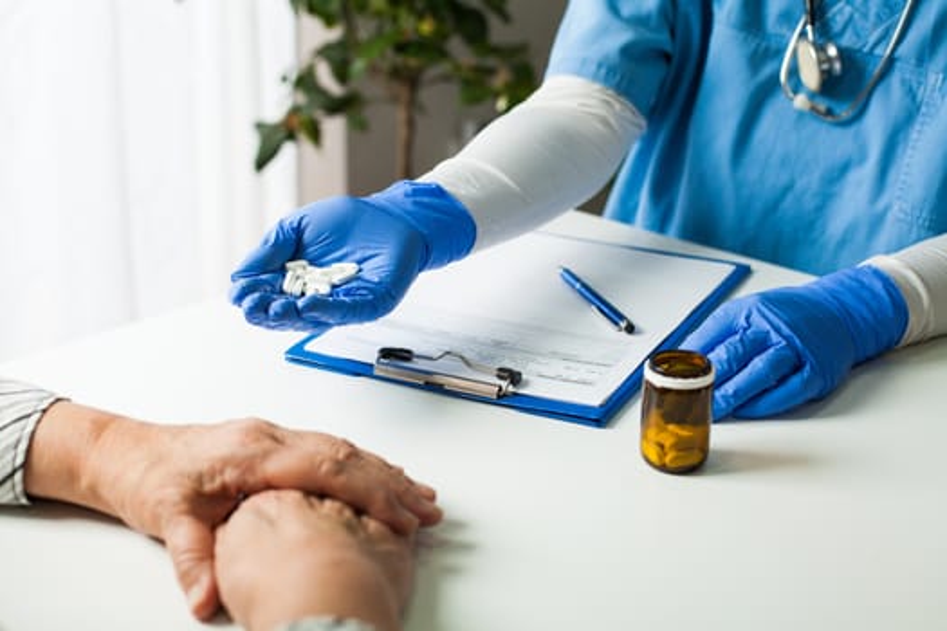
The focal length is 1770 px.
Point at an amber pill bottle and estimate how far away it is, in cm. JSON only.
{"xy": [677, 410], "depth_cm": 110.5}
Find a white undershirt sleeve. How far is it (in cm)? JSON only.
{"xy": [540, 157], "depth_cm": 141.6}
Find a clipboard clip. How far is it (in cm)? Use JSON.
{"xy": [444, 379], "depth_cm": 120.1}
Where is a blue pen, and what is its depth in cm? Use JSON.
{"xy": [597, 301], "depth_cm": 131.9}
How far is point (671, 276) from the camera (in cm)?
139.0
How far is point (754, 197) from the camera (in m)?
1.498
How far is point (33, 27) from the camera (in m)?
1.877
